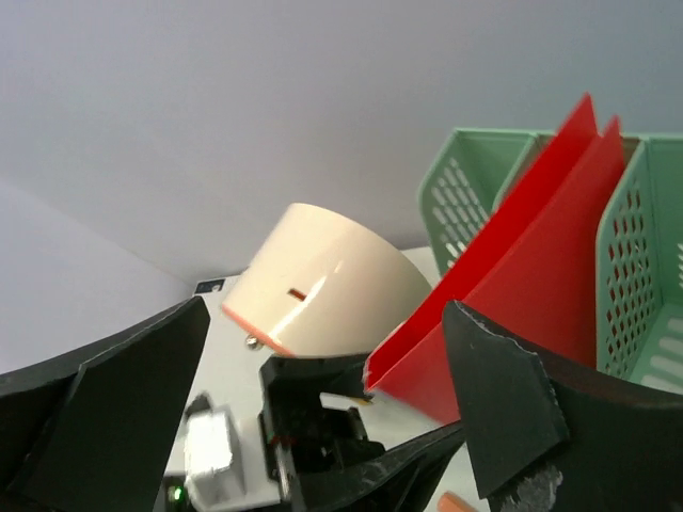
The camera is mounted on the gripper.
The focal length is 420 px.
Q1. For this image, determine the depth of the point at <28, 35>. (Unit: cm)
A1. 51.8

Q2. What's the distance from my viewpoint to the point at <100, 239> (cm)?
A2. 93.2

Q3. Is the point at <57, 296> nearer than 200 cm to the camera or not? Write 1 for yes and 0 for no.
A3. 1

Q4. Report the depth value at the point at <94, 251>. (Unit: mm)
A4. 917

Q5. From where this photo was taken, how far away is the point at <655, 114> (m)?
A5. 0.432

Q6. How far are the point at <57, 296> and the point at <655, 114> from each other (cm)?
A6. 102.6

